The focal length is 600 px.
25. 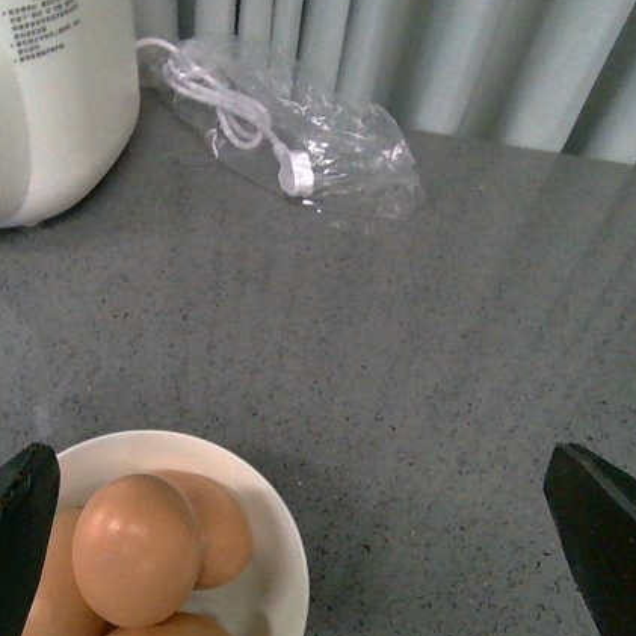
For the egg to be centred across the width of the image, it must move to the right.
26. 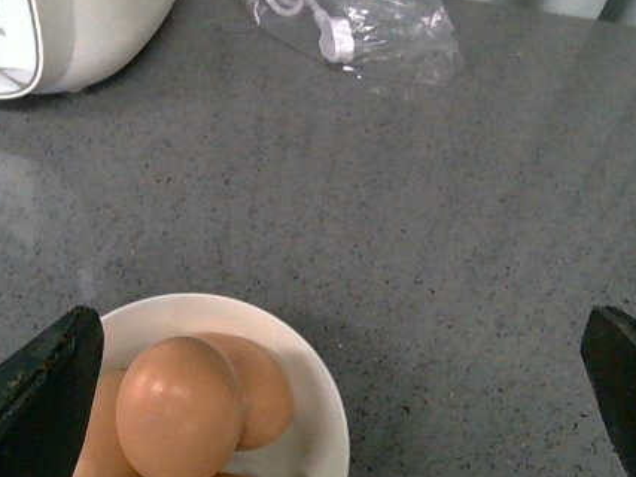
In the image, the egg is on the left.
